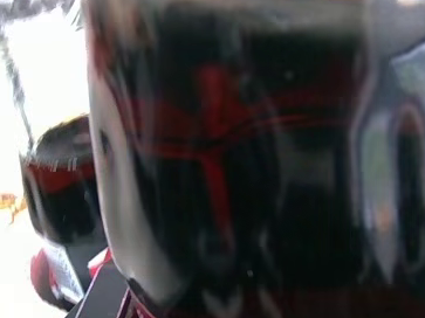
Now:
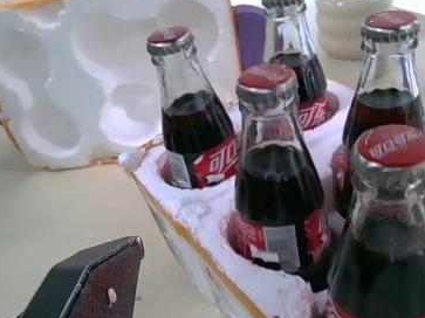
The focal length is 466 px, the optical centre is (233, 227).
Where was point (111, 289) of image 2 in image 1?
on the gripper
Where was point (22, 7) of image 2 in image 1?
out of view
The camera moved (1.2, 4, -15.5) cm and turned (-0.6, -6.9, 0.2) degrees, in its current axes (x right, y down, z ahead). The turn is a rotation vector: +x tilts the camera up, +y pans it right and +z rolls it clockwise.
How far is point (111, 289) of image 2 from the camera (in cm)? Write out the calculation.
Same point in image 1: it moves with the camera, so can't triangulate
Estimated depth ~ 8.3 cm
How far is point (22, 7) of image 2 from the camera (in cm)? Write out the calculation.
Same point in image 1: out of view, so can't triangulate
Estimated depth ~ 40.2 cm
